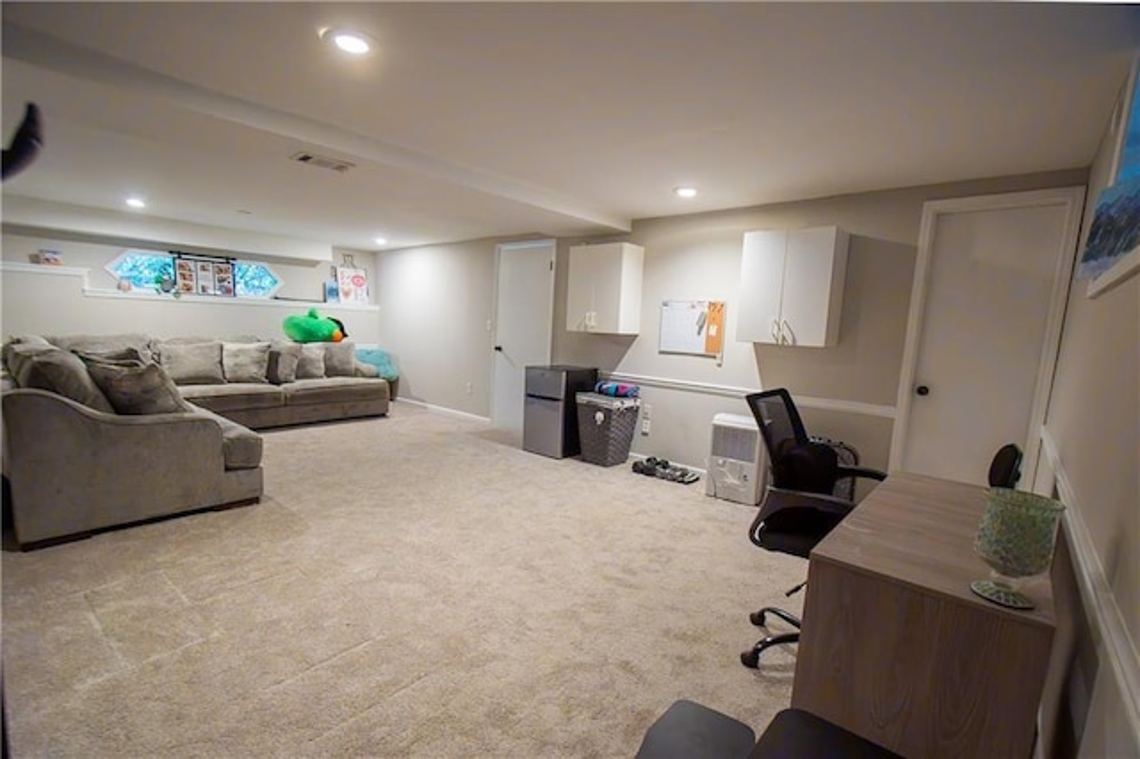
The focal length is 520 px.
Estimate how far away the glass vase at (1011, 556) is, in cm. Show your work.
Opposite edges: (1027, 491), (1000, 606)
Physical size ≈ 25.5 cm
Apparent size = √((1027 - 1000)² + (606 - 491)²) = 118 px
Depth = focal length × physical size / apparent size = 520 × 25.5 / 118 = 112.4 cm
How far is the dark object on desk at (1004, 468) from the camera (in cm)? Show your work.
Opposite edges: (1008, 443), (1008, 488)
Physical size ≈ 16.5 cm
Apparent size = 488 - 443 = 45 px
Depth = focal length × physical size / apparent size = 520 × 16.5 / 45 = 190.7 cm
